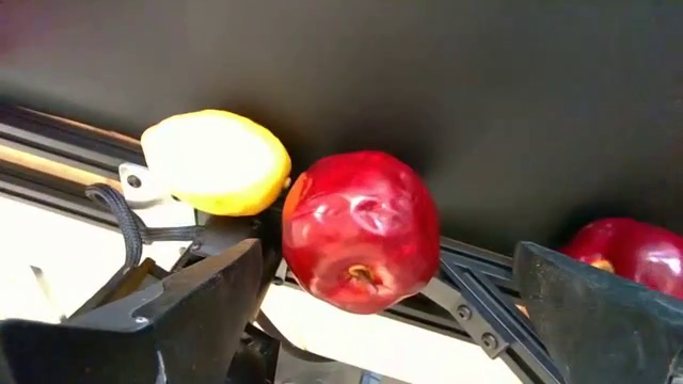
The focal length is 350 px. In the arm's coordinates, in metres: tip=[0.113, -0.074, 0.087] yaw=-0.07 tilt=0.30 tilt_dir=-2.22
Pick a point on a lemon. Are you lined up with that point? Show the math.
Lemon: at (217, 161)
Spot straight below the gripper: (381, 217)
Error right in the image ~ -0.085 m
Error up in the image ~ -0.004 m
Image right, in the arm's axes = (cos(yaw), sin(yaw)) = (cos(-0.07), sin(-0.07)) = (0.998, -0.070)
Image up, in the arm's axes = (-sin(yaw), cos(yaw)) = (0.070, 0.998)
Move = error right * image right + error up * image up = -0.085 * (0.998, -0.070) + (-0.004) * (0.070, 0.998) = (-0.085, 0.002) m
Goal = tip + move = (0.113, -0.074) + (-0.085, 0.002) = (0.028, -0.072) m
Length of the move = sqrt((-0.085)**2 + 0.002**2) = 0.085 m
Lined up (within 0.02 m)? 0.085 >= 0.02, so no
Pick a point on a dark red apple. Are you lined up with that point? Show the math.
Dark red apple: at (361, 230)
Spot straight below the gripper: (381, 217)
Error right in the image ~ -0.007 m
Error up in the image ~ -0.003 m
Image right, in the arm's axes = (cos(yaw), sin(yaw)) = (cos(-0.07), sin(-0.07)) = (0.998, -0.070)
Image up, in the arm's axes = (-sin(yaw), cos(yaw)) = (0.070, 0.998)
Move = error right * image right + error up * image up = -0.007 * (0.998, -0.070) + (-0.003) * (0.070, 0.998) = (-0.007, -0.003) m
Goal = tip + move = (0.113, -0.074) + (-0.007, -0.003) = (0.106, -0.077) m
Length of the move = sqrt((-0.007)**2 + (-0.003)**2) = 0.008 m
Lined up (within 0.02 m)? 0.008 < 0.02, so yes
